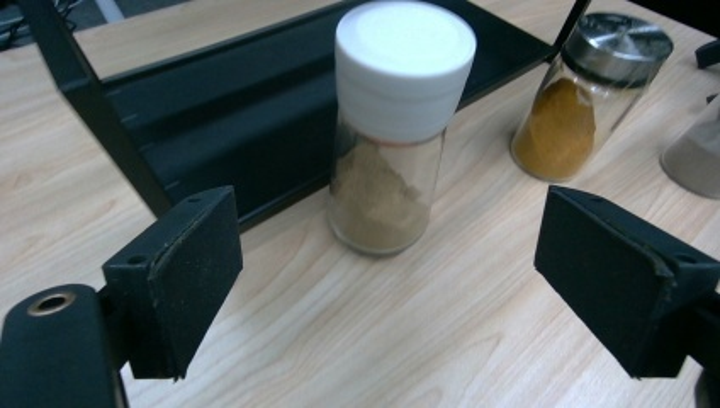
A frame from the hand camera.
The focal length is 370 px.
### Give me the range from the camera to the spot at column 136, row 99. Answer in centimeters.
30.2

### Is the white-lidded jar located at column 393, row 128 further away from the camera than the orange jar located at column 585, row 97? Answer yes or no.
No

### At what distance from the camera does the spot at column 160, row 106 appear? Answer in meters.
0.299

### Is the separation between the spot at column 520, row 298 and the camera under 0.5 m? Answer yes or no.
Yes

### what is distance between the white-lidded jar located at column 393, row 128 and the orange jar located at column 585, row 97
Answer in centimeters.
15.7

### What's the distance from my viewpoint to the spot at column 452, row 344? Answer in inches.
7.7

